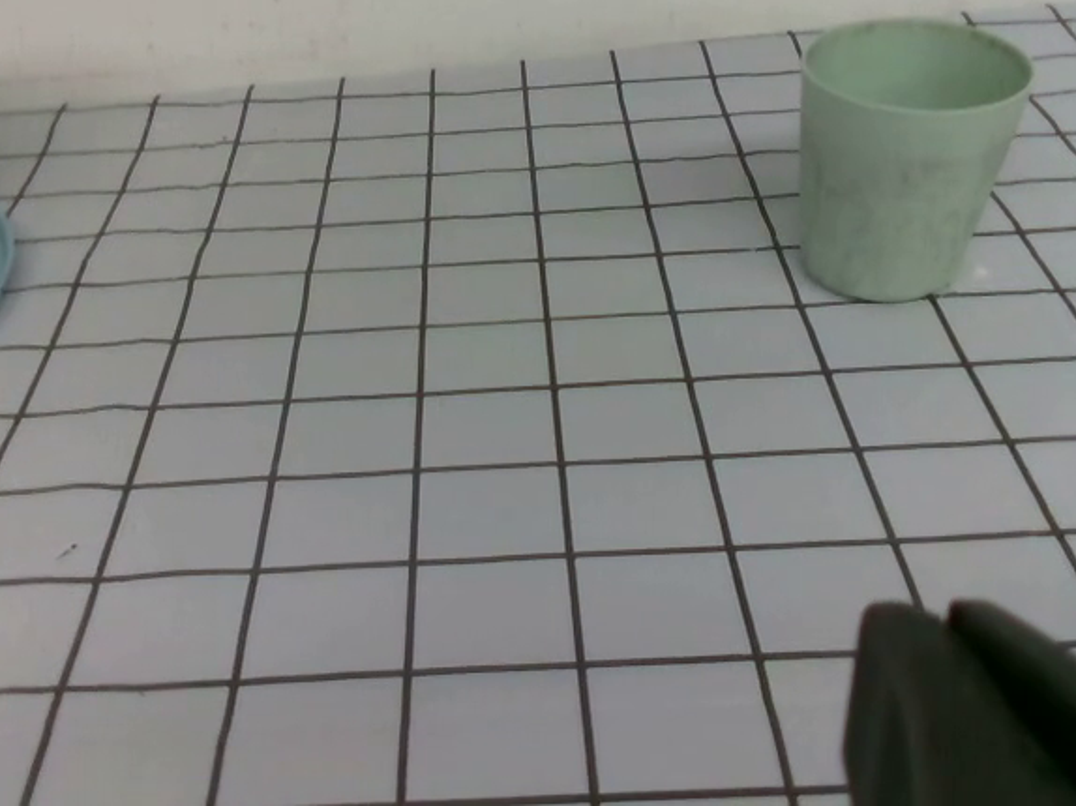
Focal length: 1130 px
The distance between the lens and the pale green cup at (911, 160) is thirty-seven centimetres.
In the real world, the longest dimension of the pale green cup at (911, 160) is about ten centimetres.
